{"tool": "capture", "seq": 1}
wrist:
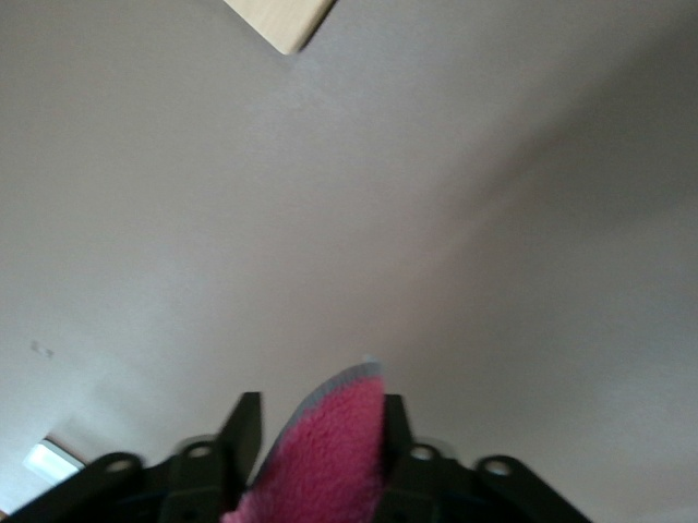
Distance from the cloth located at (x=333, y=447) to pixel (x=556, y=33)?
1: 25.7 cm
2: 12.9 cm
1: 25.7 cm

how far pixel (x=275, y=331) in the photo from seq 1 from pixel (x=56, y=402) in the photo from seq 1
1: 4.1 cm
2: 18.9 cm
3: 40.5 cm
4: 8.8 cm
3: 40.5 cm

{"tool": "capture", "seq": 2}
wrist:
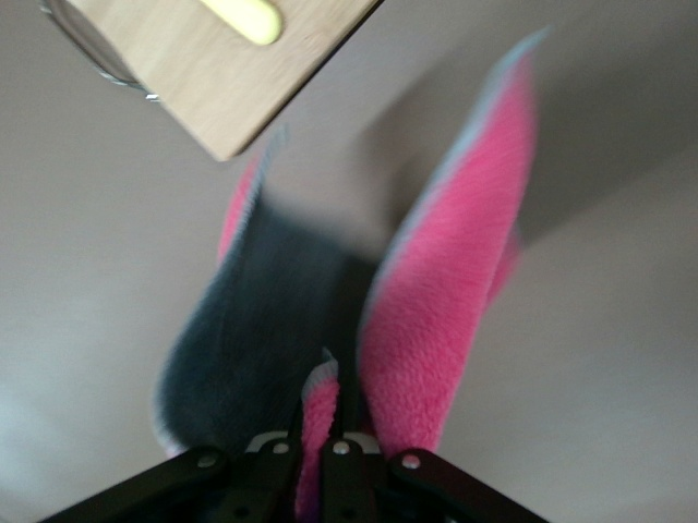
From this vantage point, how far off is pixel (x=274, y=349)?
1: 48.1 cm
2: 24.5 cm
2: 24.5 cm

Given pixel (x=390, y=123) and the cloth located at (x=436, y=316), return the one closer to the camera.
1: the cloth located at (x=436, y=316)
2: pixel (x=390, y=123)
1: the cloth located at (x=436, y=316)

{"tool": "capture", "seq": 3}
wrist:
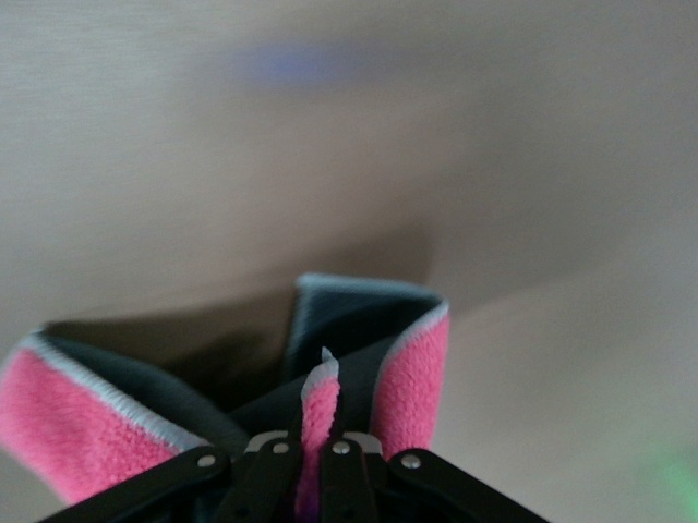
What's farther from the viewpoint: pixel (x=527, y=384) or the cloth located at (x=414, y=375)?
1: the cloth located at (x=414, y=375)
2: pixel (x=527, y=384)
2: pixel (x=527, y=384)

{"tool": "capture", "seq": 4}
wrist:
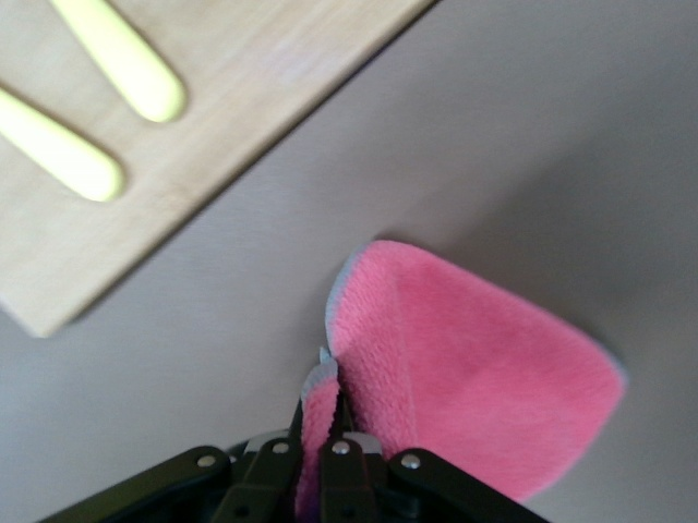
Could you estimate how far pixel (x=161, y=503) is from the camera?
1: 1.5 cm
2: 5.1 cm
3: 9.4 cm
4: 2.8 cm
3: 9.4 cm

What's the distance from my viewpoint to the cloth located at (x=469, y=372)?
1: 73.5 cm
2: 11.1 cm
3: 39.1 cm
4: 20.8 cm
4: 20.8 cm

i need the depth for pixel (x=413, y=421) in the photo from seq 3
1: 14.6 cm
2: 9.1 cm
1: 14.6 cm

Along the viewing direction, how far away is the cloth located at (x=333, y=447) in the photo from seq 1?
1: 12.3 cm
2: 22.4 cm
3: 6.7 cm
1: 12.3 cm

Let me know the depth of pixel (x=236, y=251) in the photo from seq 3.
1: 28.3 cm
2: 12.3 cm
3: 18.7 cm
3: 18.7 cm

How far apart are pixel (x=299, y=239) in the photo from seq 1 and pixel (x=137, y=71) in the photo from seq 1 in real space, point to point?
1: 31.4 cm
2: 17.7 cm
2: 17.7 cm

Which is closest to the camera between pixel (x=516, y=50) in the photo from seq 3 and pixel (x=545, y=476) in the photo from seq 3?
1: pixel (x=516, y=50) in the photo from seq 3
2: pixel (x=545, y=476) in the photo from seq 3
1: pixel (x=516, y=50) in the photo from seq 3

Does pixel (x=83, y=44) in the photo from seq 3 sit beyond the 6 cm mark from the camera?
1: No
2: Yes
2: Yes

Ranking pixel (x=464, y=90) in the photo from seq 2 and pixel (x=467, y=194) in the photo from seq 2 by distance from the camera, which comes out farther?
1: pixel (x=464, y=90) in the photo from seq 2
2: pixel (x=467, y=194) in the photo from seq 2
1: pixel (x=464, y=90) in the photo from seq 2

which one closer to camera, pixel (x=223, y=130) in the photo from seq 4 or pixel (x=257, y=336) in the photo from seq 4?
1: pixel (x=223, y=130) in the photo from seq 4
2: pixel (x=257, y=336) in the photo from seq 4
1: pixel (x=223, y=130) in the photo from seq 4

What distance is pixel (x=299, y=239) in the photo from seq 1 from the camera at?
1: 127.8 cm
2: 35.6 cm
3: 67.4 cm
2: 35.6 cm

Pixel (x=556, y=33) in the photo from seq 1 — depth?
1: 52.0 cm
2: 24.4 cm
2: 24.4 cm

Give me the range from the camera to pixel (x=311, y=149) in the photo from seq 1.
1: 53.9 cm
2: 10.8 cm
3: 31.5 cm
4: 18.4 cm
3: 31.5 cm

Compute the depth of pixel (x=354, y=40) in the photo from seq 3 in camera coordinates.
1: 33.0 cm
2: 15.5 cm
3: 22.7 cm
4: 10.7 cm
2: 15.5 cm

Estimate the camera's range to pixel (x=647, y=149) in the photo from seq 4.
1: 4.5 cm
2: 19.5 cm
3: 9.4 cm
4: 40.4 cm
2: 19.5 cm

